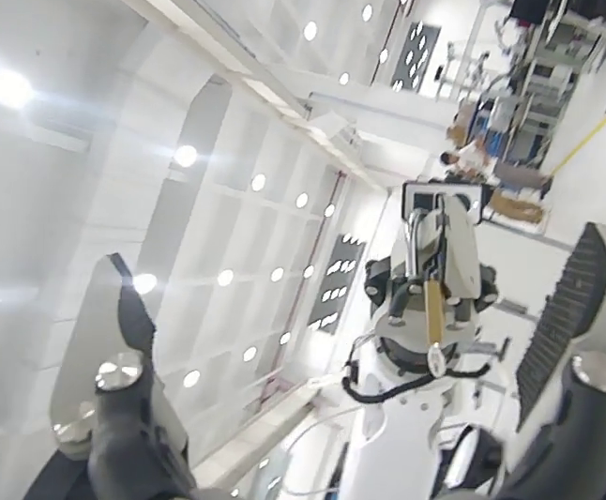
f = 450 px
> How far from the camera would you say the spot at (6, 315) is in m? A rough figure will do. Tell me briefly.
Estimated at 3.6 m.
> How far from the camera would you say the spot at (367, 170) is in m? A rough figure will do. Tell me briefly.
Estimated at 6.7 m.
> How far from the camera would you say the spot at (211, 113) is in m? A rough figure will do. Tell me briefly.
Estimated at 4.7 m.
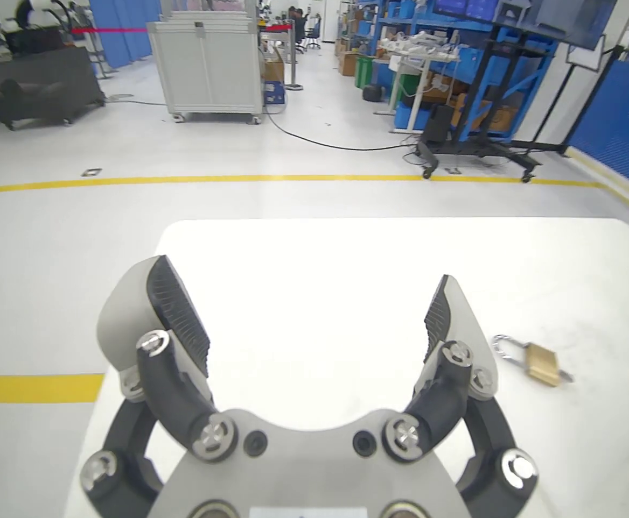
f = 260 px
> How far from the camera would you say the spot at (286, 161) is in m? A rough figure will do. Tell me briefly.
Estimated at 2.2 m.
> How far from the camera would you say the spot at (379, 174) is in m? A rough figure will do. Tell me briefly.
Estimated at 2.1 m.
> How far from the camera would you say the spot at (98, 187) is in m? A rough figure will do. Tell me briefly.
Estimated at 1.7 m.
